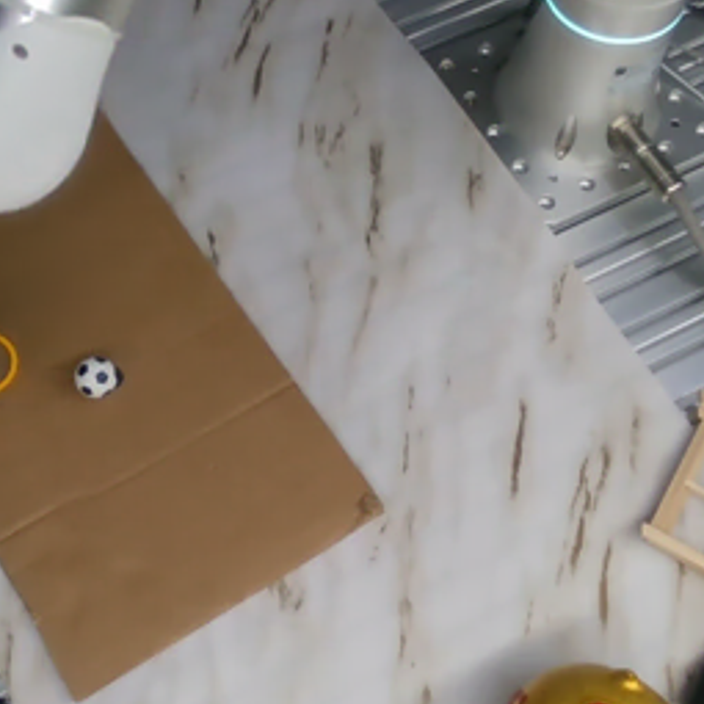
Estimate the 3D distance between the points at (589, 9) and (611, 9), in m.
0.02
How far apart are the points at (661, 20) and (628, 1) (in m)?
0.05
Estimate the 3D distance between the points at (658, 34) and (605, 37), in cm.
4.7
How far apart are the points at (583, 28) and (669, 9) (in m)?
0.07
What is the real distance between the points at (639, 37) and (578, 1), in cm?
6.3
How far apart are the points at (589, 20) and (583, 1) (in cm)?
1.9
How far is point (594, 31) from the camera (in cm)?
107.2
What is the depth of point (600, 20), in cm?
106.0
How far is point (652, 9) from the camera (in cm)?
104.5
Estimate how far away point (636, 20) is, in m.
1.05
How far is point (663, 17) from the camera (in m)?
1.06
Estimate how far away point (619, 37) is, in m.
1.07
